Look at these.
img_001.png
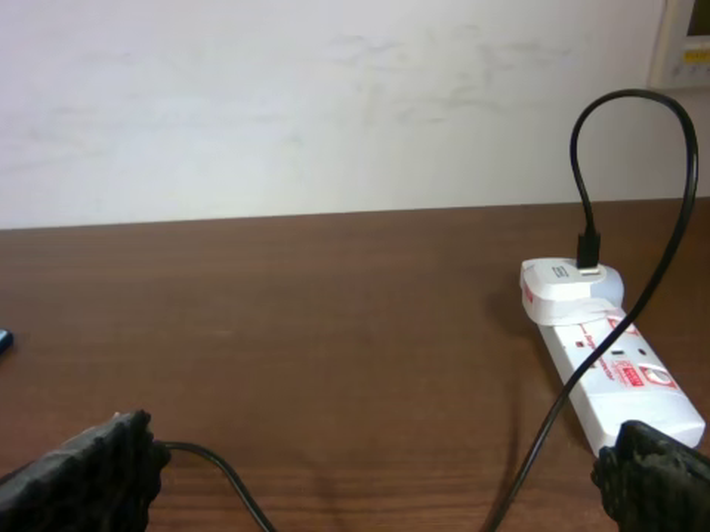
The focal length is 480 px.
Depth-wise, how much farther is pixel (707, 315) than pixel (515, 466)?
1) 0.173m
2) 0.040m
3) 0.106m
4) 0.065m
3
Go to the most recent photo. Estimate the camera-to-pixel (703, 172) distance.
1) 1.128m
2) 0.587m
2
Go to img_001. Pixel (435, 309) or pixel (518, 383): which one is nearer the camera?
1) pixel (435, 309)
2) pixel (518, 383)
2
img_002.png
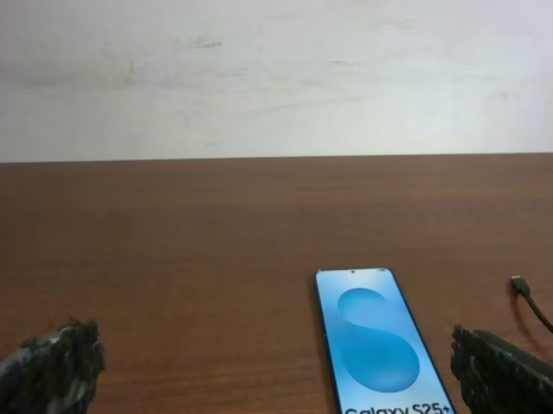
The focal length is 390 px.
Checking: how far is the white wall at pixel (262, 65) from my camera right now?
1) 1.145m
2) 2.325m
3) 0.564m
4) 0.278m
3
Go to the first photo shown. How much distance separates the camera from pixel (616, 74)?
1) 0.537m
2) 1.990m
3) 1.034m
1
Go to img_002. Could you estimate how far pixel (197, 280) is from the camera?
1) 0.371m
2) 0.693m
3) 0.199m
1
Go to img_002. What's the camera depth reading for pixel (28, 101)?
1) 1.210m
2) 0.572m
2
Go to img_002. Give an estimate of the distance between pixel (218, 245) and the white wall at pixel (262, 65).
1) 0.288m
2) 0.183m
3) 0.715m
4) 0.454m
1
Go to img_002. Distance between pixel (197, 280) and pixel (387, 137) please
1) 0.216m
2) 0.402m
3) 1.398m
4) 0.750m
2
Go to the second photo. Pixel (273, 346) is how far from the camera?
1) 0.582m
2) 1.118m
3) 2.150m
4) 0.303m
4
